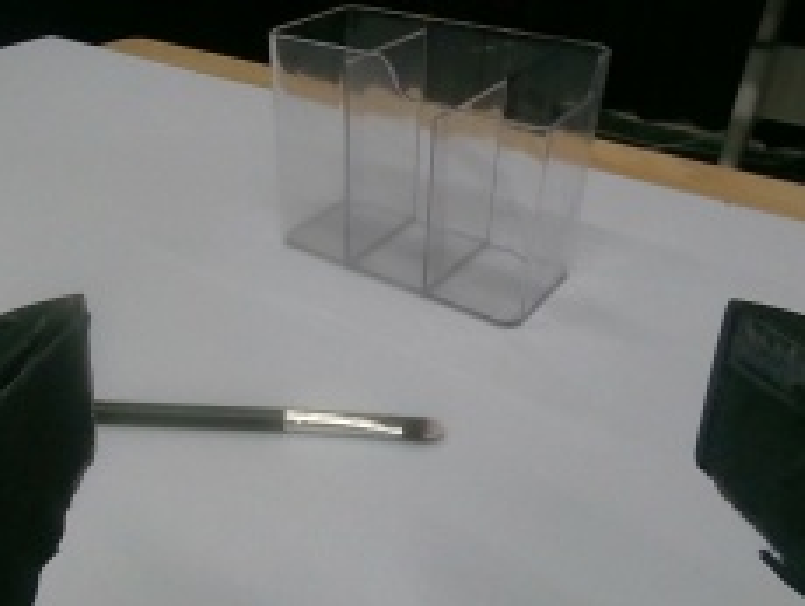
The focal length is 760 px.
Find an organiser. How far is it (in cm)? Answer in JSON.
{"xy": [439, 110], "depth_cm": 28.2}
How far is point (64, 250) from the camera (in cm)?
37.1
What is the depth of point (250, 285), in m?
0.341
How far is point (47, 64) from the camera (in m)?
0.633
